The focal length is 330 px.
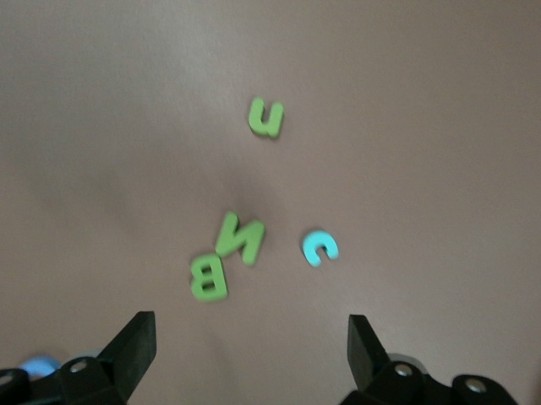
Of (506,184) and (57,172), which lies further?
(506,184)

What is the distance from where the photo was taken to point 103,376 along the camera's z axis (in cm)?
9.8

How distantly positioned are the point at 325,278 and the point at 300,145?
4.06 inches

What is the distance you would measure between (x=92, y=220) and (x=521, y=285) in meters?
0.336

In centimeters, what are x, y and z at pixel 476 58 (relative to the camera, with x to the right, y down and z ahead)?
(16.0, -11.6, 25.5)

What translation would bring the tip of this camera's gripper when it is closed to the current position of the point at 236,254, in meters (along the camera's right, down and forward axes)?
(-0.017, -0.026, 0.081)

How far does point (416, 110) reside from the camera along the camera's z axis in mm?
253

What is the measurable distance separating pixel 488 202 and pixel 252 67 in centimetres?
21.2

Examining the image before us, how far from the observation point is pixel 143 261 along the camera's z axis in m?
0.241

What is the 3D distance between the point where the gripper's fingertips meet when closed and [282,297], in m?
0.086

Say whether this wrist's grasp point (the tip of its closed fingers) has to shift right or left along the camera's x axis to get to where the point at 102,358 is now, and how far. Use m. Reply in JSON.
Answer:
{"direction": "left", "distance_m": 0.050}

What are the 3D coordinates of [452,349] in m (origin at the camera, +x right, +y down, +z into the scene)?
(0.142, 0.114, 0.257)

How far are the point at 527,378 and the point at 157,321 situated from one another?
0.968 ft

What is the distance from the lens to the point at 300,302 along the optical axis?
24.9 cm

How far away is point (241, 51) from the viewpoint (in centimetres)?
24.4

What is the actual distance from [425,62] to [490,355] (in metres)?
0.238

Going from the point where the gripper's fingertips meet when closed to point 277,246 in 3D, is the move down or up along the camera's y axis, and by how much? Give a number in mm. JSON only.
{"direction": "up", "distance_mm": 32}

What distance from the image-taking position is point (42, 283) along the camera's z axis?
237 mm

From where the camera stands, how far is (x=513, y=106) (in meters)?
0.258

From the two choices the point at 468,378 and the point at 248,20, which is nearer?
the point at 468,378

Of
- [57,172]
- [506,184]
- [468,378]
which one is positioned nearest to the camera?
[468,378]

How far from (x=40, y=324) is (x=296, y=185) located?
21.3 cm

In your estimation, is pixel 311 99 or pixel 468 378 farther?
pixel 311 99

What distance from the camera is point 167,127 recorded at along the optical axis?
24.1cm

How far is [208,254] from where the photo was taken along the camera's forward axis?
0.244 m

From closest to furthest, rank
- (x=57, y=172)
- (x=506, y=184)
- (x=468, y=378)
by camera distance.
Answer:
(x=468, y=378) < (x=57, y=172) < (x=506, y=184)

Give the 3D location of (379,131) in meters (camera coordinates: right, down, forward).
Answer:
(0.082, -0.058, 0.251)
